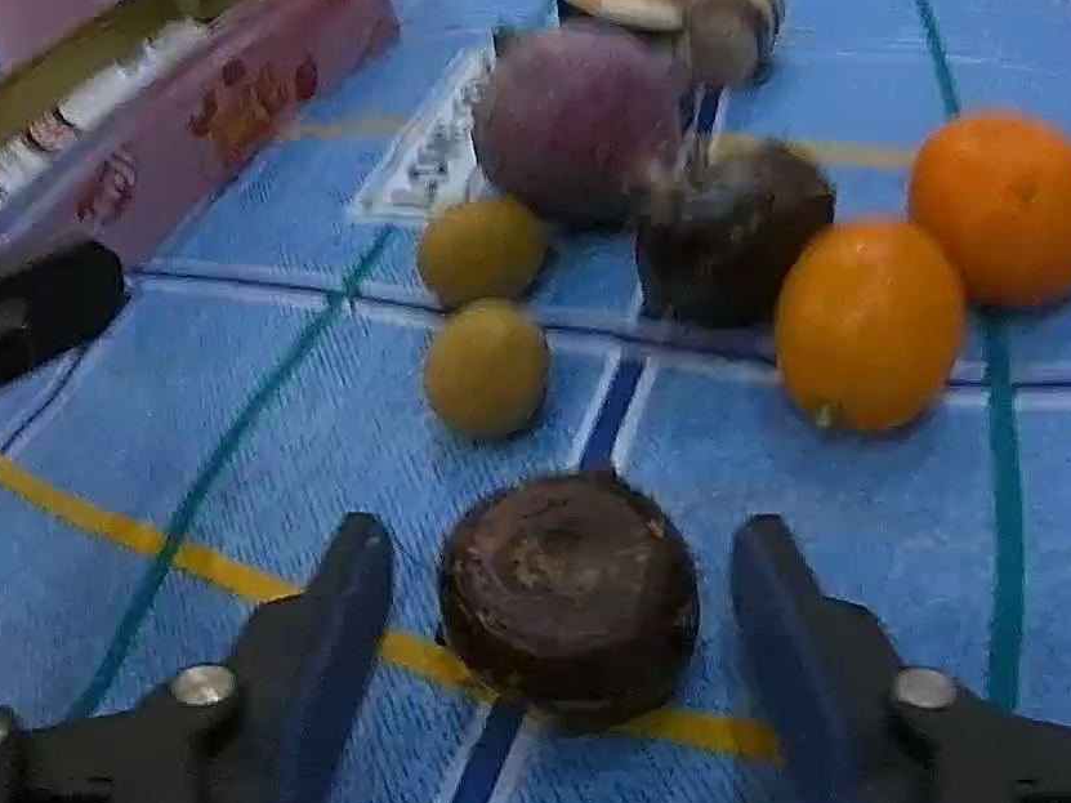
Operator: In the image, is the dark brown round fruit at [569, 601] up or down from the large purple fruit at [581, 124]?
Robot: down
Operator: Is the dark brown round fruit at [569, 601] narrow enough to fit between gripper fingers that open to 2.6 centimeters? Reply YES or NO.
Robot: NO
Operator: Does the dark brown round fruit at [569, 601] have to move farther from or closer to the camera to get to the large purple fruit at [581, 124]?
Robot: farther
